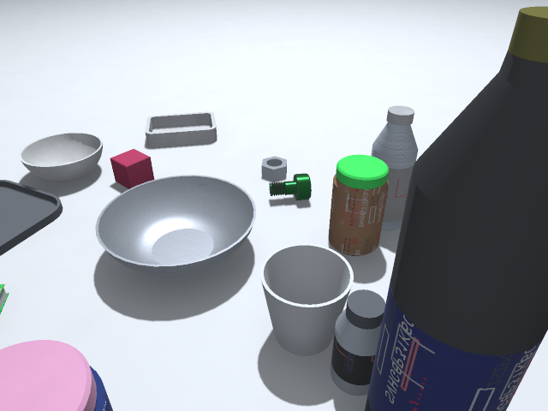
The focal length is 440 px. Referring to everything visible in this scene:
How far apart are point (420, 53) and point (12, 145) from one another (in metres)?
1.091

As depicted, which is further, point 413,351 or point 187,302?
point 187,302

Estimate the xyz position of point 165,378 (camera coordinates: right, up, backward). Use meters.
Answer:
(-0.097, -0.155, -0.388)

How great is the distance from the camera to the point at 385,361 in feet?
0.921

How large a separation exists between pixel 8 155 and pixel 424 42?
1.224 meters

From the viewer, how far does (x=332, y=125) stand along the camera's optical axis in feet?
2.795

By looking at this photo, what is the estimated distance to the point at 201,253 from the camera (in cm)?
52.6

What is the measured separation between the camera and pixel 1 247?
0.527m

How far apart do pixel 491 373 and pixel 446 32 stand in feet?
5.009

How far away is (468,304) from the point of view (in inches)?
8.28

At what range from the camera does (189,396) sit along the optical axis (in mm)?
374

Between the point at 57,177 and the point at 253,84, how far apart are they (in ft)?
1.826

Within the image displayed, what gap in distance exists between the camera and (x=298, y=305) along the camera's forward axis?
356mm

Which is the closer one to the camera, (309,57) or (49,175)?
(49,175)

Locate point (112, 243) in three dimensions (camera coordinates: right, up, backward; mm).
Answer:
(-185, -44, -499)

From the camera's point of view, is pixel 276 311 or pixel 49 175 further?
pixel 49 175

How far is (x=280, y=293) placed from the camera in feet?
1.414
